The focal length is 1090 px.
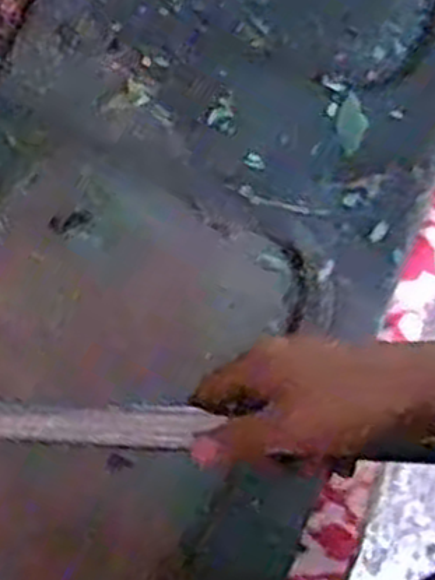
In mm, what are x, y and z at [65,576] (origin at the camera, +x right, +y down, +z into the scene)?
(-110, 208, 774)

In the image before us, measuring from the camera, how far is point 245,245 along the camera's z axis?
33.45 inches

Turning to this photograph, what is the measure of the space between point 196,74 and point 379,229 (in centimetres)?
19.2

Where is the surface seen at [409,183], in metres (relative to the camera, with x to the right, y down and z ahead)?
(0.151, -0.084, 0.899)

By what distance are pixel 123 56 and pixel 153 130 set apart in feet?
0.231

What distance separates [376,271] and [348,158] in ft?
0.317

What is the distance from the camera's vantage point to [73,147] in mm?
846

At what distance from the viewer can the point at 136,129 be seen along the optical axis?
86.9 cm

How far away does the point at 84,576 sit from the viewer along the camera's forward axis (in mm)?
777

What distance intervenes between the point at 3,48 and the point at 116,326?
23.7cm

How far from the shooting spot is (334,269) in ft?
2.816

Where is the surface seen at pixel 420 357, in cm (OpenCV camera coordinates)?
(10.1, 3.4, 56.3)

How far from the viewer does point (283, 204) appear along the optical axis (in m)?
0.868

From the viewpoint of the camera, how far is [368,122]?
914mm

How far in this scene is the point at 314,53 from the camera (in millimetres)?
926

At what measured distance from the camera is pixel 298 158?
0.886 m
